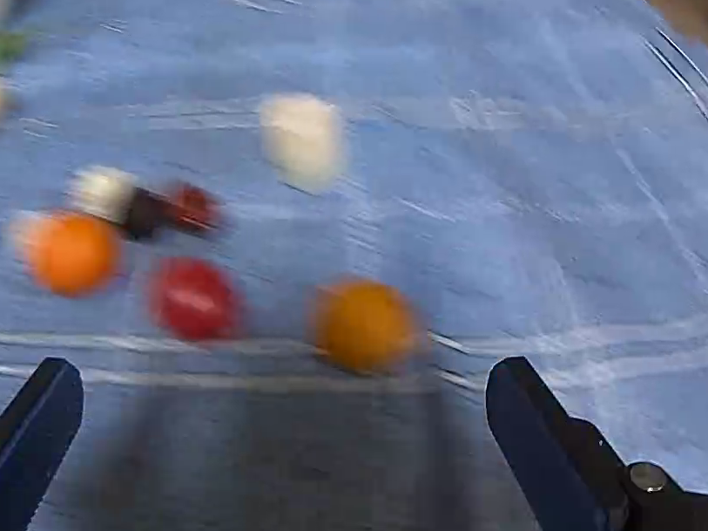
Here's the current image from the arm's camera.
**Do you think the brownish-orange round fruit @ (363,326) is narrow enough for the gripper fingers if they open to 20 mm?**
no

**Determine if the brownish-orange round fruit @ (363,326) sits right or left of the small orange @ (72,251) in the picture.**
right

